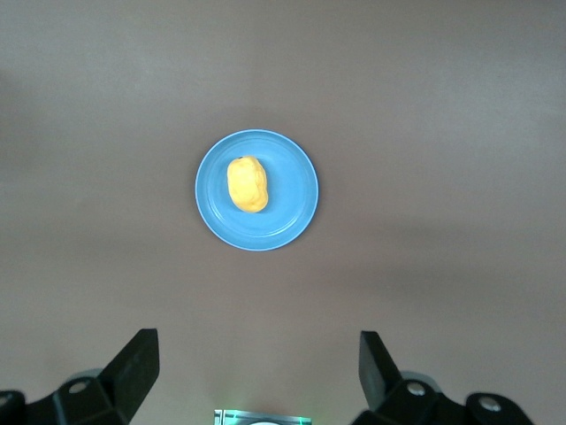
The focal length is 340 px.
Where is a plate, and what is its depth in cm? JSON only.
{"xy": [268, 229], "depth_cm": 58.3}
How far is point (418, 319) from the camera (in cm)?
62.0
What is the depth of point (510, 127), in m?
0.545
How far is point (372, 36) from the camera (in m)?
0.518
